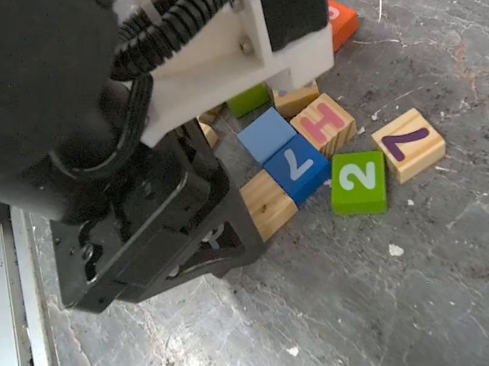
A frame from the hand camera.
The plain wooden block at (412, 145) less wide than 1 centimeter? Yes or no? No
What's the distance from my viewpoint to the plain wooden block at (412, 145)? 22.7 centimeters
